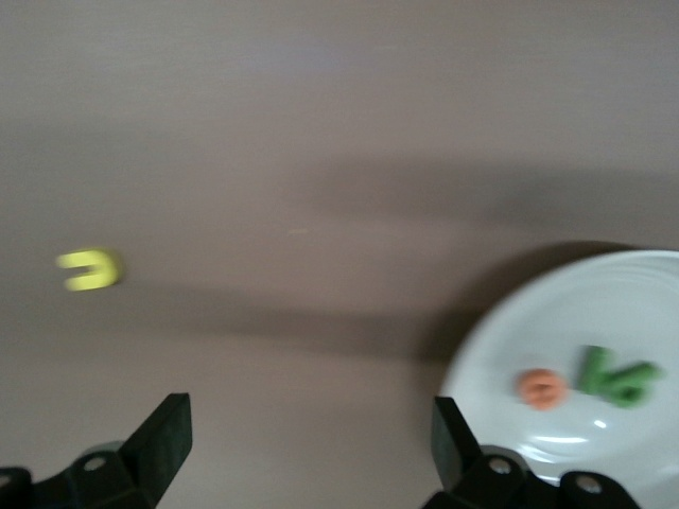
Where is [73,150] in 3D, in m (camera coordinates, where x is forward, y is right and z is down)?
(0.220, -0.145, -0.058)

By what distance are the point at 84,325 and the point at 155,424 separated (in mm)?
166

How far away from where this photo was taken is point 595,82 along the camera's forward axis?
20.5 cm

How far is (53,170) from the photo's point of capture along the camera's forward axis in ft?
0.735

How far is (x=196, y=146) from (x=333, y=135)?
7.3 centimetres

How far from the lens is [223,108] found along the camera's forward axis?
0.697 ft

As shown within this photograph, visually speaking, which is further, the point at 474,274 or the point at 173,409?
the point at 474,274

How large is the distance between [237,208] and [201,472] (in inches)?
7.78

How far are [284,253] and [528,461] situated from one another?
0.216 m

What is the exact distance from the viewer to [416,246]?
23.5cm

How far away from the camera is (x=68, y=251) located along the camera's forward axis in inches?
9.42

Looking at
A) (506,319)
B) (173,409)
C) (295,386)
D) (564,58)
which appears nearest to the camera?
(173,409)

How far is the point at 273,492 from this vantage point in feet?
0.976

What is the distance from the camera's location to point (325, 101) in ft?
0.690

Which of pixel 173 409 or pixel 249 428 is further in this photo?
pixel 249 428

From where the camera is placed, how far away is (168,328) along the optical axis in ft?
0.835

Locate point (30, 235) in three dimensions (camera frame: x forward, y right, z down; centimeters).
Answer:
(23.6, -18.2, -1.2)

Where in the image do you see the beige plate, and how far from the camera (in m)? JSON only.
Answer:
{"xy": [638, 308], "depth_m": 0.240}
